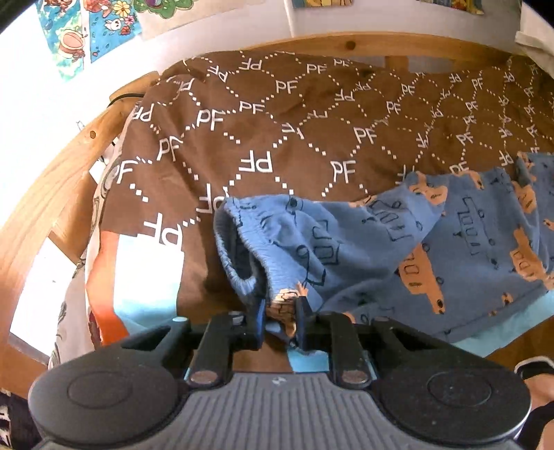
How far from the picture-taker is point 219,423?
0.045m

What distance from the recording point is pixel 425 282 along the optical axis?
0.225 m

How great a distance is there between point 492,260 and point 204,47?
1.997ft

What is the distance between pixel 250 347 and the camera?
0.285ft

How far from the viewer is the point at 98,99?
1.405 feet

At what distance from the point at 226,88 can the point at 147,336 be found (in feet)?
1.025

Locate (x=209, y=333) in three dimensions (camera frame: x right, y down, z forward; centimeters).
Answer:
(-2.4, 3.2, 8.1)

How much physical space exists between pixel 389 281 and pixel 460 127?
325 mm

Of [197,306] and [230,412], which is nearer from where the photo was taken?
[230,412]

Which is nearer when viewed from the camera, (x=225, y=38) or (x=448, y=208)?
(x=448, y=208)

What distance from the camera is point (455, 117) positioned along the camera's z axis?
346 millimetres

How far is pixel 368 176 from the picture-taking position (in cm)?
28.5

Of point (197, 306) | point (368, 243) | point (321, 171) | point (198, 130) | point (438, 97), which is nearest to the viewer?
point (197, 306)

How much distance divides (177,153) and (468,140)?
410 millimetres

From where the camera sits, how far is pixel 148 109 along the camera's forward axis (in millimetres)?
241

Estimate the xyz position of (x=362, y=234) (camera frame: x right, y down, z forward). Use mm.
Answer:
(69, -4, 207)

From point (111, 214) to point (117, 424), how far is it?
158mm

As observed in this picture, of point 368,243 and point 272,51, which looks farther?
point 272,51

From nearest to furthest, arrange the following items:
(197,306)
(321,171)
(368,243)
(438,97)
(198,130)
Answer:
(197,306) → (368,243) → (198,130) → (321,171) → (438,97)

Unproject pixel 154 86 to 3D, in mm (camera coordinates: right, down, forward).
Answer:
(-176, -216, 282)

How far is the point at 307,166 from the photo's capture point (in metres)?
0.262

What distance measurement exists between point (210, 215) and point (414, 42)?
1.751ft

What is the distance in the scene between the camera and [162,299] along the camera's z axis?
155 mm
